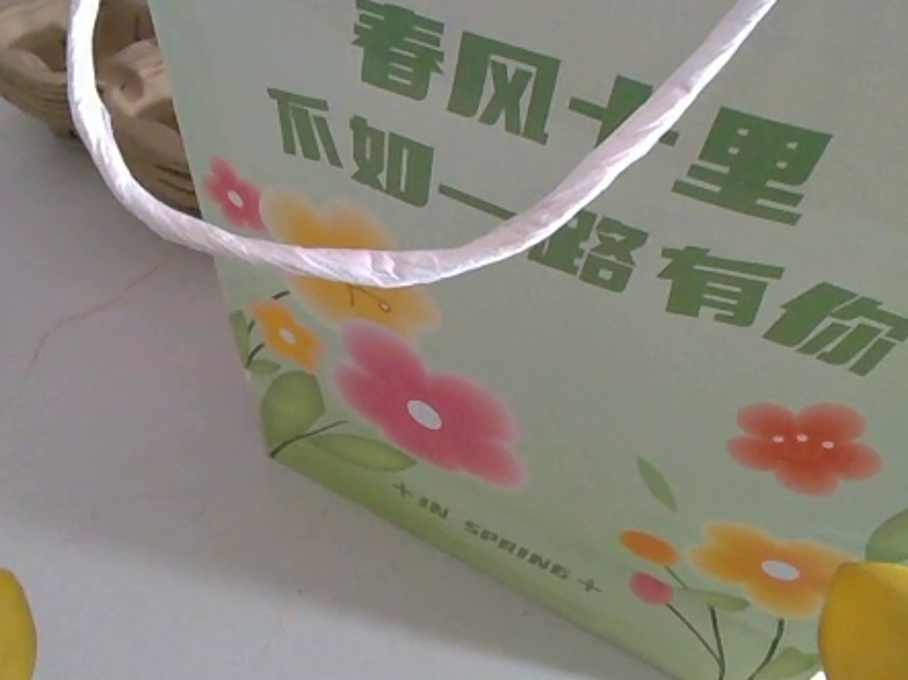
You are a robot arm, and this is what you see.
Tell me which way, left or right, the TCP should go for the flowered bag located at 748,372.
(1) left
(2) right

2

I need to know whether the white handle located at 360,268 is less than 2 cm from the hand's fingertips.
(1) No
(2) Yes

1

Compute the distance along the gripper's forward axis from the finger tips to the flowered bag located at 748,372.
(1) 7 cm
(2) 12 cm

1

